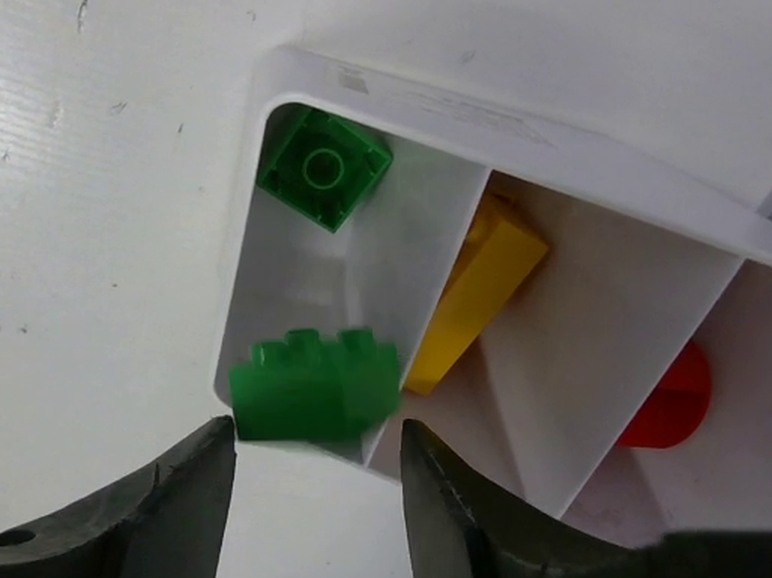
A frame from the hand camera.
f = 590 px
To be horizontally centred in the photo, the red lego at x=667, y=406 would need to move left.
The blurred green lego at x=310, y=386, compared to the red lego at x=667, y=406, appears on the left side in the image.
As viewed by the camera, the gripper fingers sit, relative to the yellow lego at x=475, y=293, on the left.
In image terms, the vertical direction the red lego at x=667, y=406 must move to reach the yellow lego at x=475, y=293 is up.
